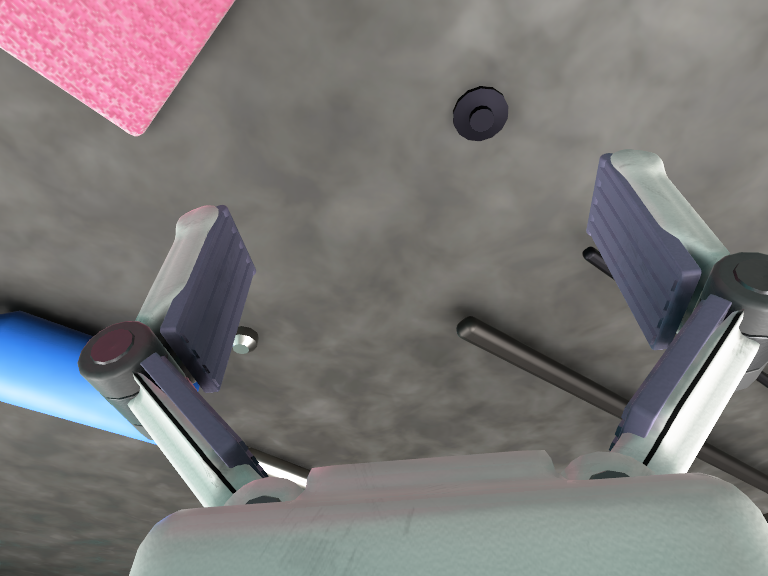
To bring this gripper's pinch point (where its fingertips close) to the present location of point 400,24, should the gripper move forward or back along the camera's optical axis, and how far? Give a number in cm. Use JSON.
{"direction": "forward", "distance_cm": 8.4}

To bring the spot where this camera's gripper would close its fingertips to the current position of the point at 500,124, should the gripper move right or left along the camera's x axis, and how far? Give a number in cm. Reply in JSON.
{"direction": "right", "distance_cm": 5.2}

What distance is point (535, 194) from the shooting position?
283 mm

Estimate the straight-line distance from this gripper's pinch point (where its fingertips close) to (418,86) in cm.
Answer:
13.0

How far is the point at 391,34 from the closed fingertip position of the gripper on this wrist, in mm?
129

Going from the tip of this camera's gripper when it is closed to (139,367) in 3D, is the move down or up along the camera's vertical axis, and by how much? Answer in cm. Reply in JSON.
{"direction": "down", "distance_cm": 3.6}

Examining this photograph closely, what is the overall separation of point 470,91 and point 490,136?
27 millimetres

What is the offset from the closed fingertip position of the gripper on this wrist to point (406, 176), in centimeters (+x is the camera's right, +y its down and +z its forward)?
(0.5, -4.3, 13.9)

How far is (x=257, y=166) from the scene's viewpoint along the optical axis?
0.880 ft

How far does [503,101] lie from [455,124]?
0.025 metres

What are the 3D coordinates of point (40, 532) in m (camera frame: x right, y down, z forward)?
(-0.465, 0.331, 0.659)

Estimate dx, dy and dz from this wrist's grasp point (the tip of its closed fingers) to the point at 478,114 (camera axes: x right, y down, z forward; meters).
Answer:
(0.039, -0.065, 0.105)

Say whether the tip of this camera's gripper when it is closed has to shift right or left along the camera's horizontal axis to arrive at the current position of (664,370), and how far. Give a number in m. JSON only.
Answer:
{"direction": "right", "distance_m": 0.037}

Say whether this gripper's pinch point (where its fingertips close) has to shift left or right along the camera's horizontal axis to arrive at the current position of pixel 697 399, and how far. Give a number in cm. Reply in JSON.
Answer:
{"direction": "right", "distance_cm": 4.3}

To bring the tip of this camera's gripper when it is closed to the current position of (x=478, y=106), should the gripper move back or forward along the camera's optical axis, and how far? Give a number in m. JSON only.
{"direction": "forward", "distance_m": 0.106}

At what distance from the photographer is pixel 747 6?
0.704 ft

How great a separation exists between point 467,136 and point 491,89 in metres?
0.026

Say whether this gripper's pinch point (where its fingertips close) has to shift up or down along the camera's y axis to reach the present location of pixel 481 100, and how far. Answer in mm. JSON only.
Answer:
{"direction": "up", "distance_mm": 72}

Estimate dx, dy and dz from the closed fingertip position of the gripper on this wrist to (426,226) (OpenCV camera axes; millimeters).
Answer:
(19, -18, 164)

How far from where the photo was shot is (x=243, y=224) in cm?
29.6
